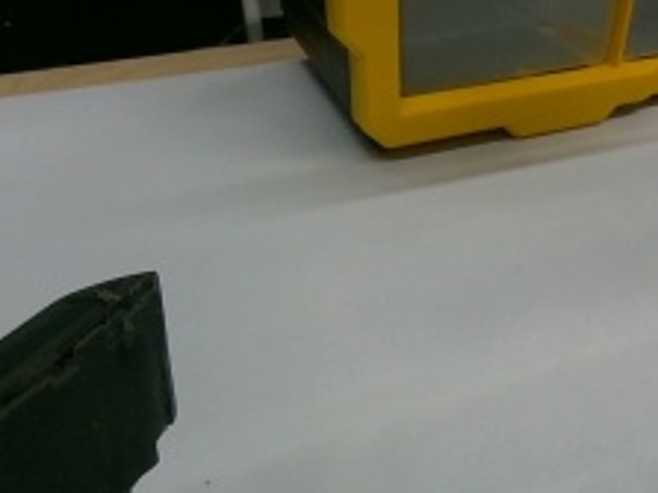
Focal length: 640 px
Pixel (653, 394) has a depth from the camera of 175 millimetres.
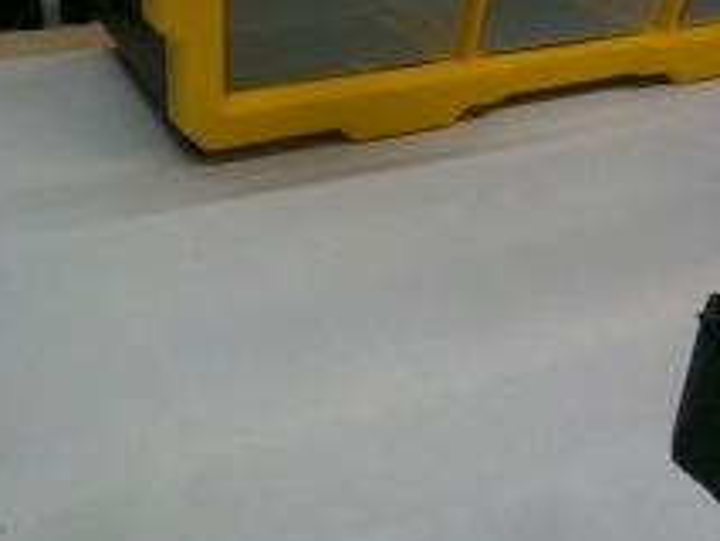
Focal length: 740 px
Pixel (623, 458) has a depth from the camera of 198 millimetres.
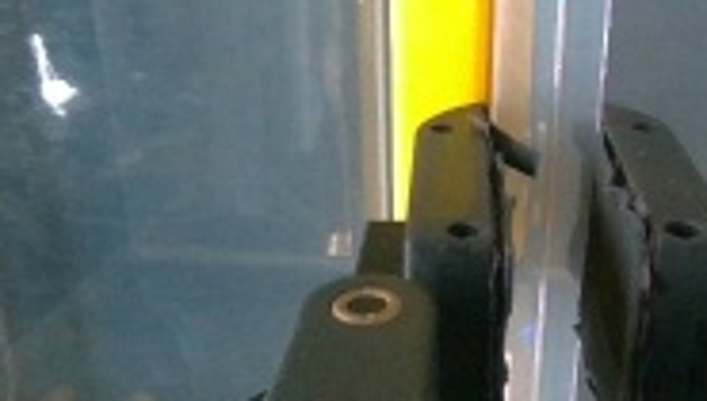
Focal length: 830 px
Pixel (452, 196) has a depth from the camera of 77 millimetres.
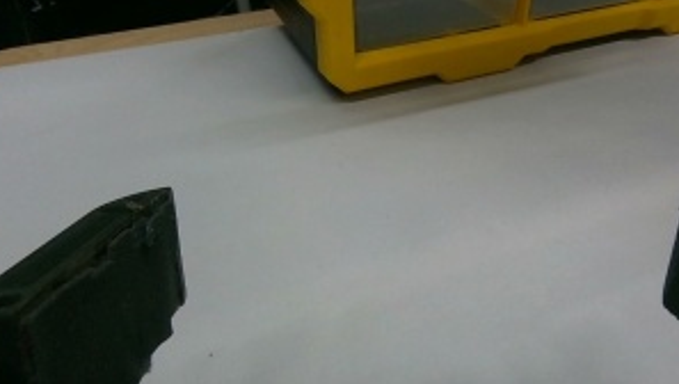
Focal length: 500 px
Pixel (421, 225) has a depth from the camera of 212 millimetres.
